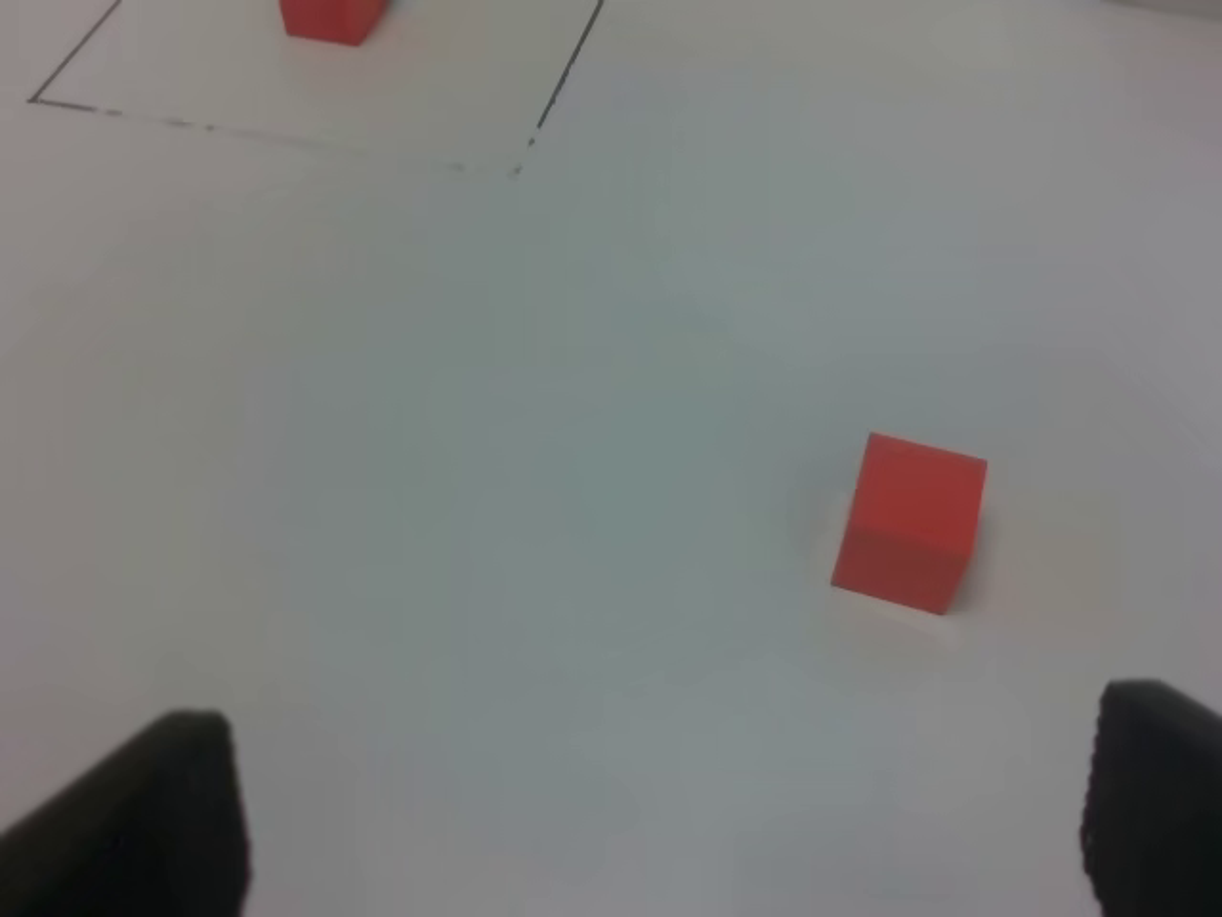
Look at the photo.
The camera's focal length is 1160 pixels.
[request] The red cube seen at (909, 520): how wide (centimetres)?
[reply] For the red cube seen at (909, 520), the width is 4.2 centimetres.
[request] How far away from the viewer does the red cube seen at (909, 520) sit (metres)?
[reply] The camera sees the red cube seen at (909, 520) at a depth of 0.388 metres.
